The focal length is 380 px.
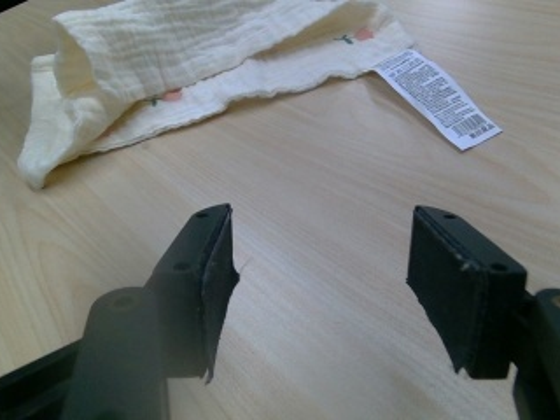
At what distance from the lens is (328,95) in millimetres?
242

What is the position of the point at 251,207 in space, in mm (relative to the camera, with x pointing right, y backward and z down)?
(-14, -194, -1)

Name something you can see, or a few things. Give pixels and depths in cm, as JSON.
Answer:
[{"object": "cloth", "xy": [179, 53], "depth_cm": 27.1}, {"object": "label", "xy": [438, 97], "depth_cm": 21.2}]

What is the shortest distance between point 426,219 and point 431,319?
24 millimetres

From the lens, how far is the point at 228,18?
0.924ft

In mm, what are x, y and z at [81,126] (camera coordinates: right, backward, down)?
(-121, -234, -51)

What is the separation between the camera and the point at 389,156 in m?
0.20

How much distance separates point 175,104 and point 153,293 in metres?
0.22

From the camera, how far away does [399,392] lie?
0.13m

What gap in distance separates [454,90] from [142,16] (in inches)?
8.10

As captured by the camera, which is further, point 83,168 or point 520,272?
point 83,168

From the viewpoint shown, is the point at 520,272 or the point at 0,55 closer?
the point at 520,272

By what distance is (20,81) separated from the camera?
0.34m

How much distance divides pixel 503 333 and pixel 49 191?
24.6cm

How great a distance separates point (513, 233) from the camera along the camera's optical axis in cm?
15.7

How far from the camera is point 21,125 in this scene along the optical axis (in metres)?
0.29

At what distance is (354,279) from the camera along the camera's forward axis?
158mm

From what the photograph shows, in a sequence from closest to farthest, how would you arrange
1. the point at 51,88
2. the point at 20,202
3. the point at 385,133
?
the point at 385,133
the point at 20,202
the point at 51,88
